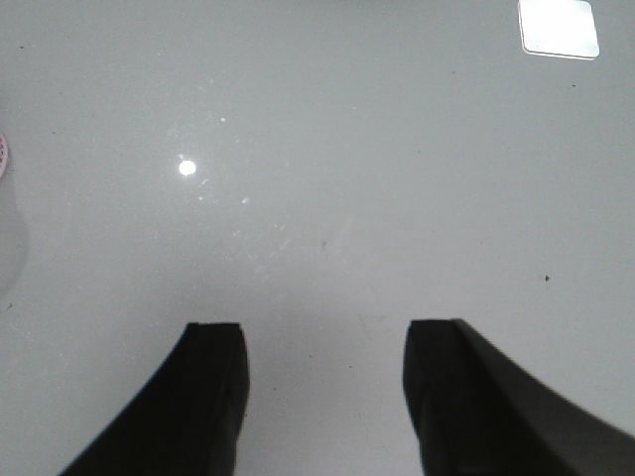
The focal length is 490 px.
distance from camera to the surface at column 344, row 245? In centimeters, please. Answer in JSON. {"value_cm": 33.5}
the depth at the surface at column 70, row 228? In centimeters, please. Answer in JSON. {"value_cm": 33.2}
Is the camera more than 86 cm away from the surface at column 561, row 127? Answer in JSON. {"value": false}
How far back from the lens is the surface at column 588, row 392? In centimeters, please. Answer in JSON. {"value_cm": 30.1}
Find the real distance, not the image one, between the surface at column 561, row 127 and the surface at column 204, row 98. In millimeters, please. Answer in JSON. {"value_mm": 278}
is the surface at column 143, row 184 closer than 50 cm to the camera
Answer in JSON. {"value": true}
